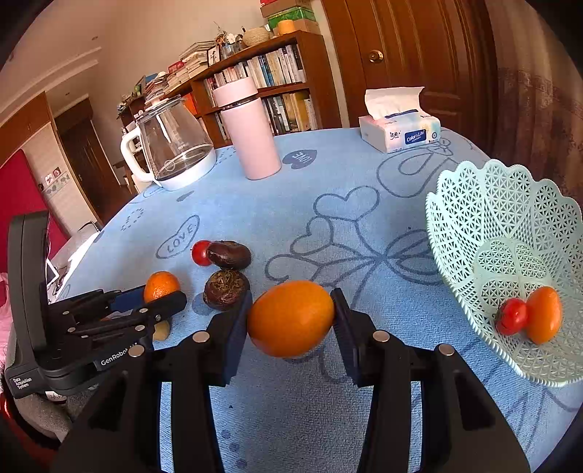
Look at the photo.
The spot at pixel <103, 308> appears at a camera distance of 145 millimetres.
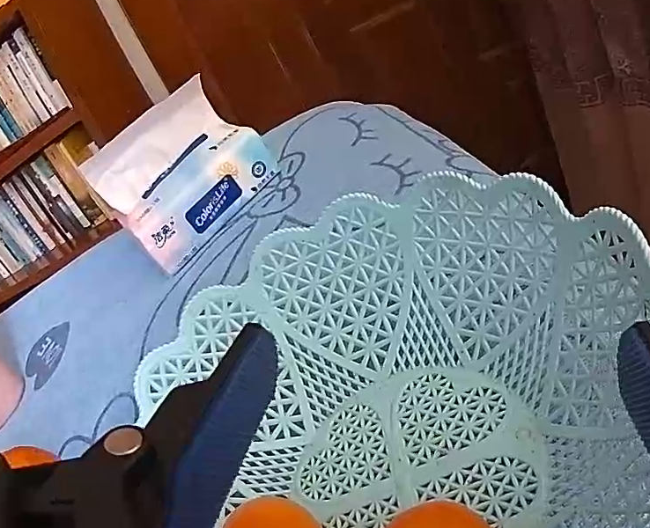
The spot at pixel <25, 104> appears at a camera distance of 1056 millimetres.
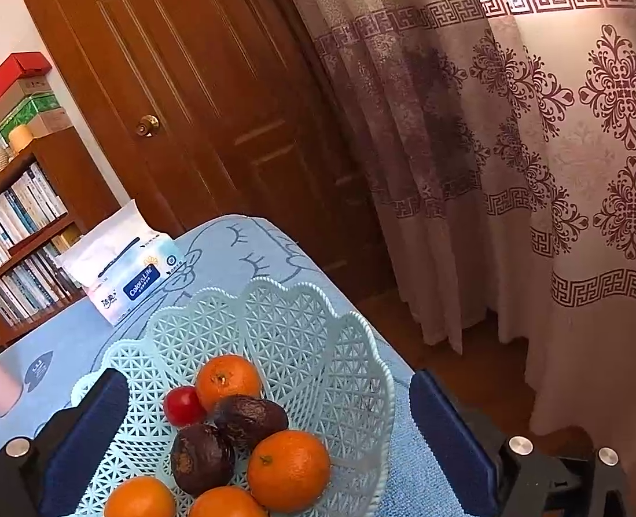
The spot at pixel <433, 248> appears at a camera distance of 826 millimetres.
